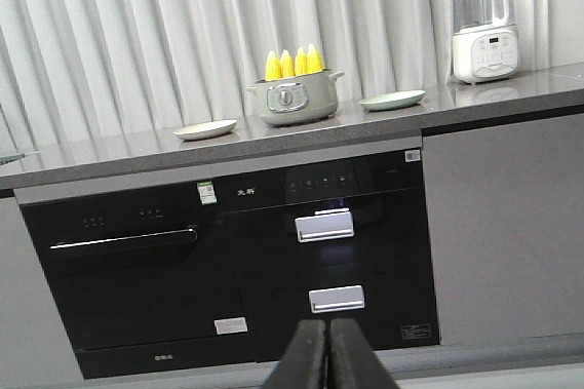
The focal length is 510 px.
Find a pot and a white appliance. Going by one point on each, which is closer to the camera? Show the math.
Pot: at (302, 98), depth ~ 143.1 cm
White appliance: at (484, 40), depth ~ 163.0 cm
Comparison: 143.1 < 163.0
Answer: pot
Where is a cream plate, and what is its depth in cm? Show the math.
Location: (199, 128)
Edge pixels: (176, 135), (235, 125)
Size in the image = sqrt((235 - 176)**2 + (135 - 125)**2) = 60 px
Real size ~ 17.9 cm
Distance from the camera = focal length * real size / size in the image = 510 * 17.9 / 60 = 152.2 cm
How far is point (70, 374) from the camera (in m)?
1.71
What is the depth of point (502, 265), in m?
1.46
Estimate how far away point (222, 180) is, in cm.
142.8
